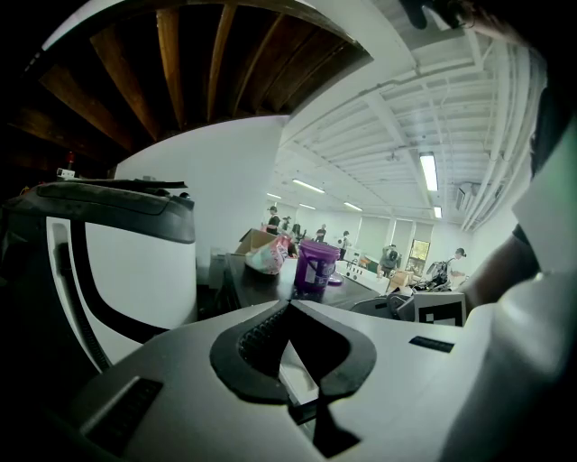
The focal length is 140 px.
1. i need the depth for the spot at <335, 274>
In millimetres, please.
692 millimetres
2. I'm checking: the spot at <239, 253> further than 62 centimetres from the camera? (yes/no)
yes
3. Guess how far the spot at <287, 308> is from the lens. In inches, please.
3.9 inches
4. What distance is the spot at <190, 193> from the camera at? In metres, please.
1.212 metres
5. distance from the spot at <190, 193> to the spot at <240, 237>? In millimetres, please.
755 millimetres
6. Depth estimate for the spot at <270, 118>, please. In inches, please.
58.8 inches
